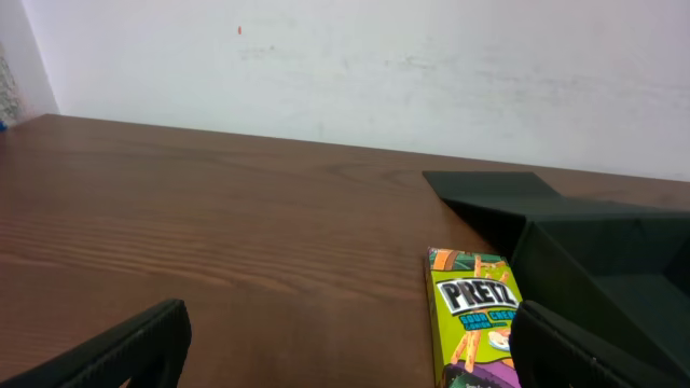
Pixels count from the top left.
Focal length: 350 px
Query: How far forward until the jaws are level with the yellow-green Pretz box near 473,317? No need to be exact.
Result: The yellow-green Pretz box near 473,317: 0.13 metres.
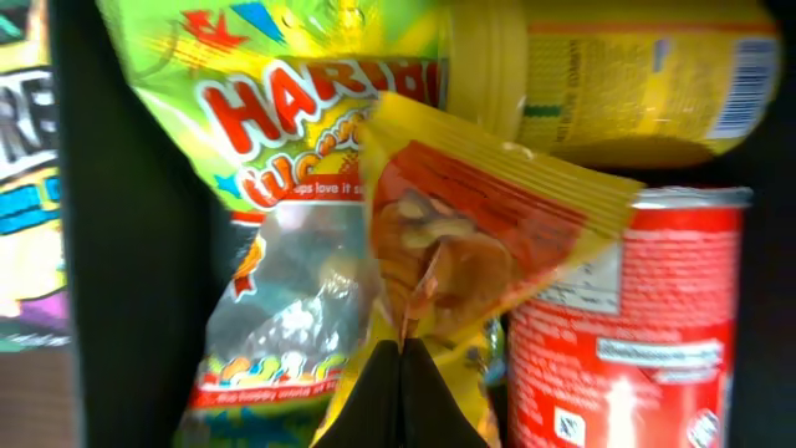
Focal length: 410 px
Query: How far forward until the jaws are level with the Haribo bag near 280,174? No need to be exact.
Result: The Haribo bag near 280,174: 0.06 metres.
